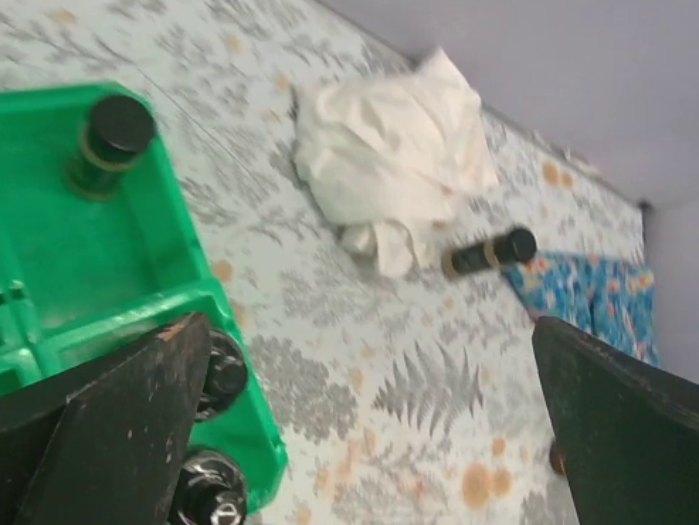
(1) From this vantage point, how far off is the surface at (342,368)? Answer in a sentence.
Solution: It's 0.533 meters away.
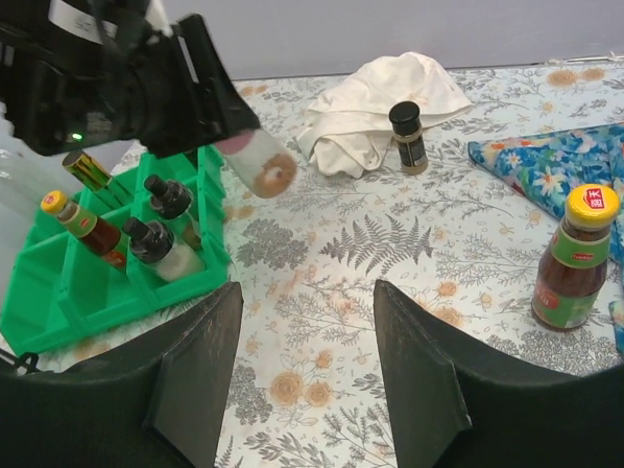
(2) From this vantage point, how far off is the surface at (233,294)? Answer in a sentence.
Solution: It's 0.131 meters away.
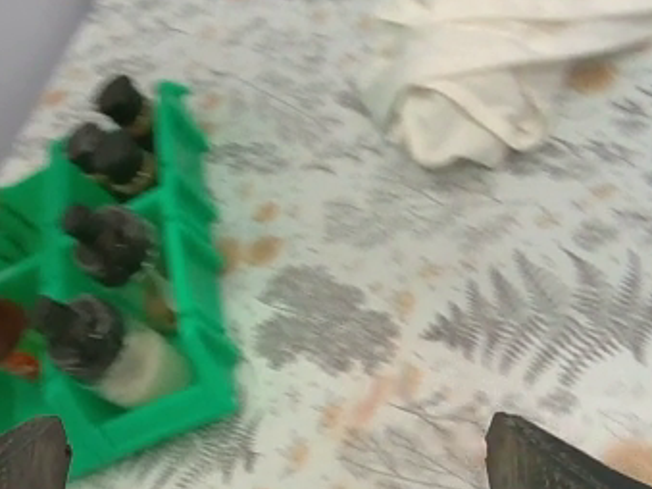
(3) From this vantage point, how far off is the surface at (270,87)? Answer in a sentence.
Solution: It's 0.737 meters away.
